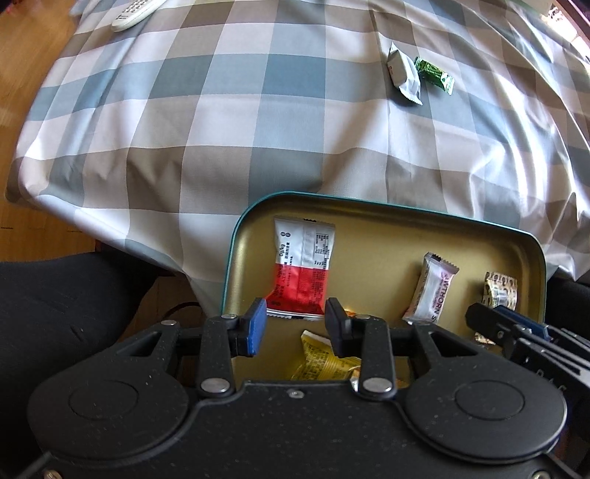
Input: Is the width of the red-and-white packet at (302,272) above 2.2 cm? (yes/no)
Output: Yes
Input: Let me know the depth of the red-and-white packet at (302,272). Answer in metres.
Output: 0.20 m from the camera.
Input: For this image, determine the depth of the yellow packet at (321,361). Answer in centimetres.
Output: I'd say 18 cm.
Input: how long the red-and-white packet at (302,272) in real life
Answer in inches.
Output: 3 in, roughly.
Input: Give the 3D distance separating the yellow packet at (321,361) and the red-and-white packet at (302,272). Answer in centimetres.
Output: It comes to 7 cm.
